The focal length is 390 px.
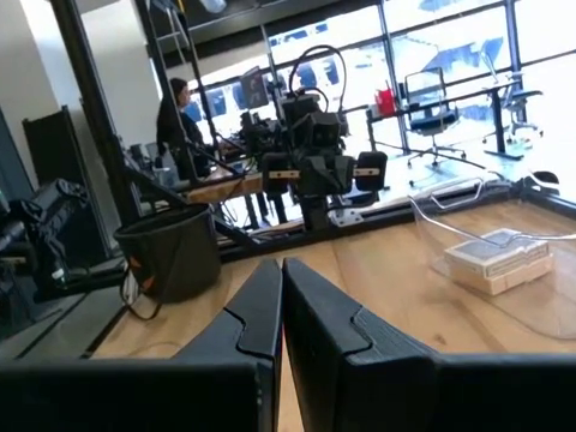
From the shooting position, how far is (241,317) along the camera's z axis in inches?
2.79

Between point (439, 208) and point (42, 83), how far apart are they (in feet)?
13.812

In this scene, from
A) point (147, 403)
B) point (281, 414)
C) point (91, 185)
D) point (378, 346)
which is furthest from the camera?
point (91, 185)

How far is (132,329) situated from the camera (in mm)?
581

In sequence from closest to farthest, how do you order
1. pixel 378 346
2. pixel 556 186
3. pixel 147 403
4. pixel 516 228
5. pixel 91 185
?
1. pixel 147 403
2. pixel 378 346
3. pixel 516 228
4. pixel 556 186
5. pixel 91 185

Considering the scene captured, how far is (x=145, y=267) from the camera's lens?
0.609 meters

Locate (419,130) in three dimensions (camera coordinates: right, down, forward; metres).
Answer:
(1.518, -1.003, 4.721)

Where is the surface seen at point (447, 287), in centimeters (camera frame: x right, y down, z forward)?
(19.7, 8.9, 50.9)

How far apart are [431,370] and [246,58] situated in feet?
15.672

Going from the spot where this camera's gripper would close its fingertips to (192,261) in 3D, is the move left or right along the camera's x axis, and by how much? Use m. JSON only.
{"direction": "left", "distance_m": 0.155}

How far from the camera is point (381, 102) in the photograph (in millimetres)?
4598

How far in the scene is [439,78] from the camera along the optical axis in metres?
4.652

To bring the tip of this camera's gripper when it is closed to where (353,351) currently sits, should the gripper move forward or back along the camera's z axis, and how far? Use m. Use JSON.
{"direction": "back", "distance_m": 0.049}

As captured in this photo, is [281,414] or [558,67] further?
[558,67]

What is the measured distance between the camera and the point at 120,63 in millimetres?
4017

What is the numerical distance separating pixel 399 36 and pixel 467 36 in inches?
30.66

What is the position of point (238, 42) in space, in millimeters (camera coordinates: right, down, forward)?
(-571, -1969, 4387)

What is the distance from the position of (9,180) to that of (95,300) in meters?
2.905

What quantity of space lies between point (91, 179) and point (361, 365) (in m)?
4.262

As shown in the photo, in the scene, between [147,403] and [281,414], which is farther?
[281,414]

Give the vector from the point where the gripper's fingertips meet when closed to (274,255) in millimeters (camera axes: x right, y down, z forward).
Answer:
(-28, 58, 655)

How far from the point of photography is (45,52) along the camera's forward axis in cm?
367.8

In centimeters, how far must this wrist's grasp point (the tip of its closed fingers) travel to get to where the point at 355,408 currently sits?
5.5

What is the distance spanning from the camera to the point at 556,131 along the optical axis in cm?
443.3

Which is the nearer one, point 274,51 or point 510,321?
point 510,321

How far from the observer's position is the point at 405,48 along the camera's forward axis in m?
4.555

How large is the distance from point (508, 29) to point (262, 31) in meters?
2.766
